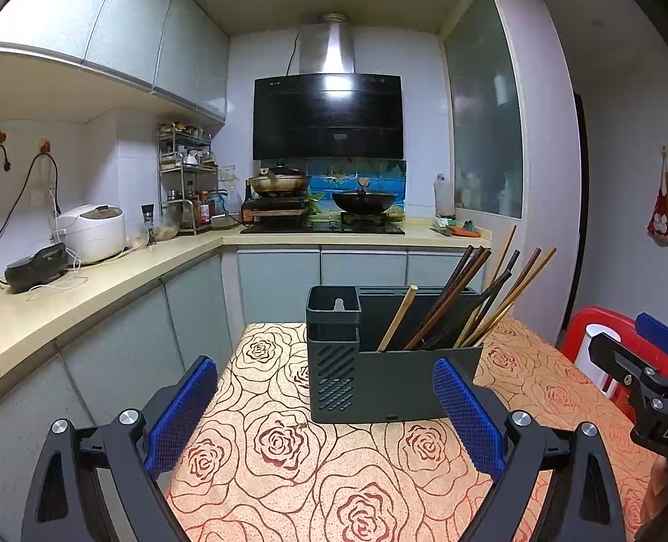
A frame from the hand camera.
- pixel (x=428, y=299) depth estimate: 12.6 inches
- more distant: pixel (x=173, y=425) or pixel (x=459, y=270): pixel (x=459, y=270)
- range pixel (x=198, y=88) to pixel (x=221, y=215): 29.3 inches
